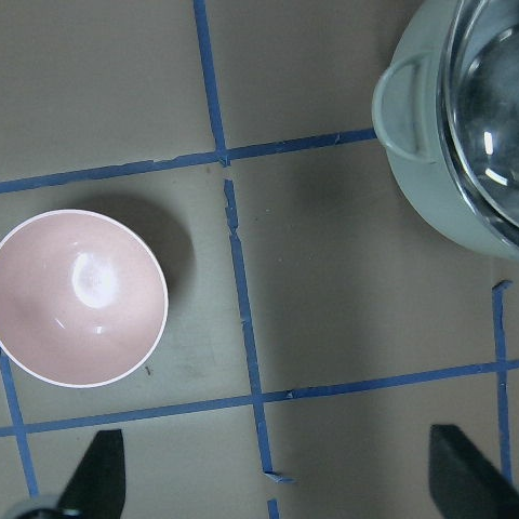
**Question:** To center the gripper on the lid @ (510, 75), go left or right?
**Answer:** right

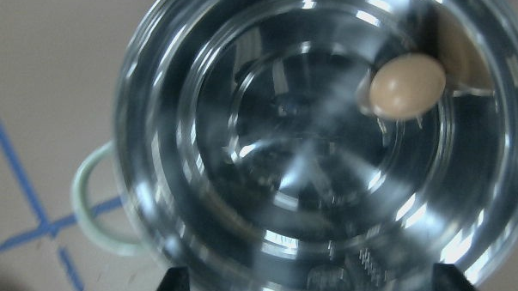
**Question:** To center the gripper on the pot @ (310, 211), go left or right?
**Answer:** right

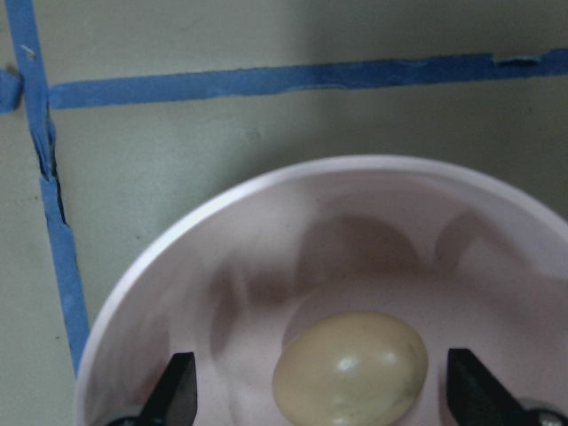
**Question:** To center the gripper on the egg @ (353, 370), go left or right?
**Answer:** right

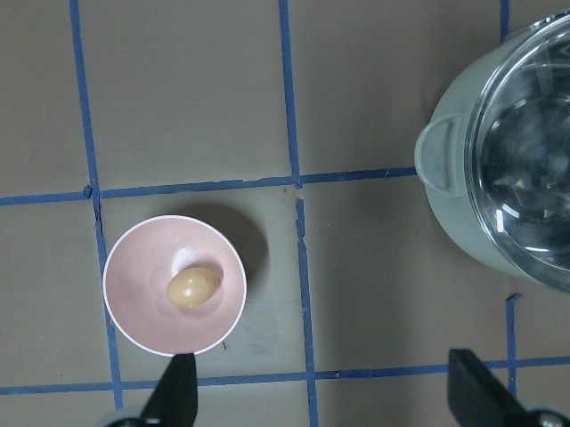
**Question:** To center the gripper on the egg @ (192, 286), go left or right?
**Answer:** left

